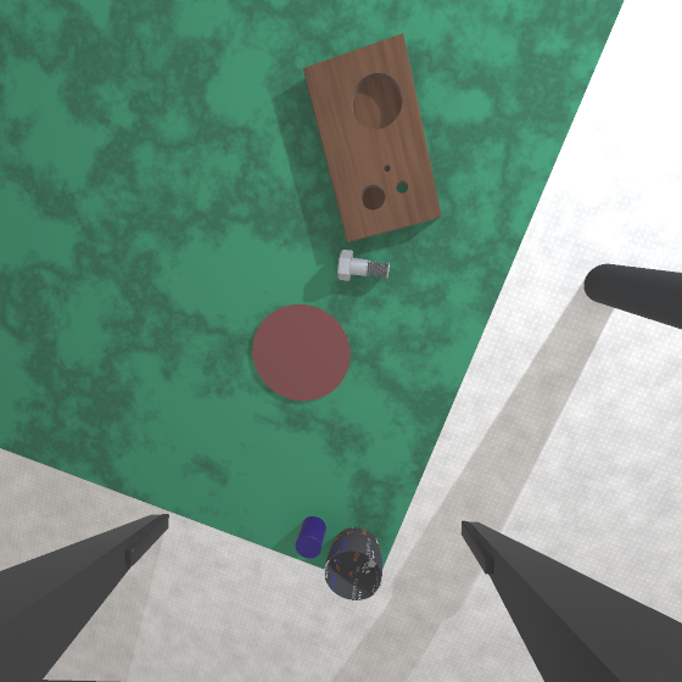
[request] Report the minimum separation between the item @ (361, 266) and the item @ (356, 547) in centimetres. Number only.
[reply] 28
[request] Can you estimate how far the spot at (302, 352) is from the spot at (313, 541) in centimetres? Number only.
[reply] 20
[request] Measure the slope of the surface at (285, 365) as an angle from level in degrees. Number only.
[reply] 0
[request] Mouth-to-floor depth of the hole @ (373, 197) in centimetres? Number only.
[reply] 2
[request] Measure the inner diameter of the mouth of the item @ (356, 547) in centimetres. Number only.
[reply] 6
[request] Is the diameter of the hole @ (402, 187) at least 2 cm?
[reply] No
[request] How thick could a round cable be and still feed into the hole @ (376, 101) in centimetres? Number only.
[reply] 4
